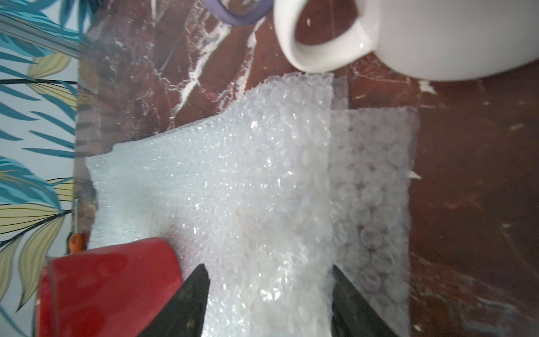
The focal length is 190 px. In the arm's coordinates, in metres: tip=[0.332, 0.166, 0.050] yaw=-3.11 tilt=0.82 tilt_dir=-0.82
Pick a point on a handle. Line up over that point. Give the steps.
Handle: pixel (322, 57)
Where the gripper would land: (298, 254)
Offset right in the picture ≈ 0.031 m
Offset up in the picture ≈ 0.099 m
Picture right, in the arm's axes = (cos(yaw), sin(yaw)) = (cos(-3.11), sin(-3.11)) = (-1.000, -0.032)
Picture up, in the arm's axes = (-sin(yaw), cos(yaw)) = (0.032, -1.000)
Move = offset right × picture right + offset up × picture up = 0.031 × (-1.000, -0.032) + 0.099 × (0.032, -1.000) = (-0.028, -0.100) m
New position = tip + move = (0.332, 0.166) + (-0.028, -0.100) = (0.304, 0.066) m
Distance to move = √((-0.028)² + (-0.100)²) = 0.104 m
Lined up before the move (within 0.02 m)? 0.104 ≥ 0.02, so no
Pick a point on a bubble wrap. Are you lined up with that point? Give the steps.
Bubble wrap: pixel (377, 234)
Where the gripper would land: (298, 254)
Offset right in the picture ≈ 0.046 m
Offset up in the picture ≈ 0.018 m
Picture right, in the arm's axes = (cos(yaw), sin(yaw)) = (cos(-3.11), sin(-3.11)) = (-1.000, -0.032)
Picture up, in the arm's axes = (-sin(yaw), cos(yaw)) = (0.032, -1.000)
Move = offset right × picture right + offset up × picture up = 0.046 × (-1.000, -0.032) + 0.018 × (0.032, -1.000) = (-0.045, -0.019) m
New position = tip + move = (0.332, 0.166) + (-0.045, -0.019) = (0.287, 0.147) m
Distance to move = √((-0.045)² + (-0.019)²) = 0.049 m
Lined up (within 0.02 m)? 0.049 ≥ 0.02, so no
